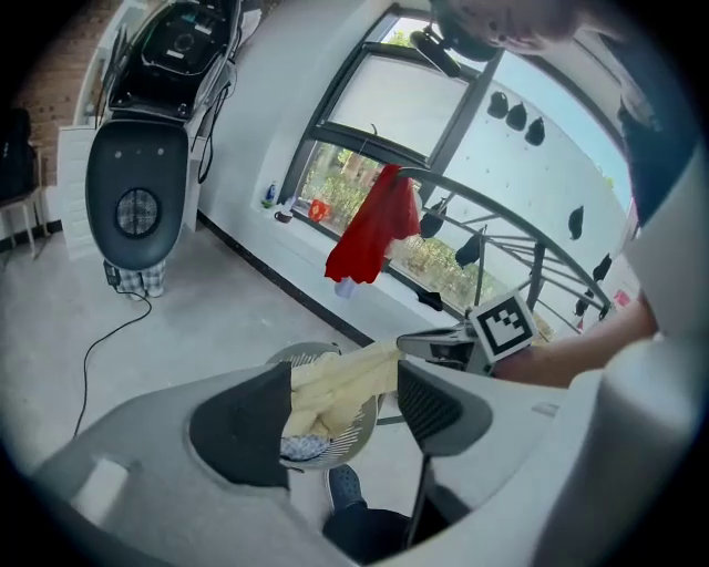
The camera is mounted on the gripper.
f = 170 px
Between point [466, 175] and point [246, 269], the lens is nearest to point [466, 175].
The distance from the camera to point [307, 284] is 983 mm.
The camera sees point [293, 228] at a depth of 993 mm.
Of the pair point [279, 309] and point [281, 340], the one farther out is point [279, 309].
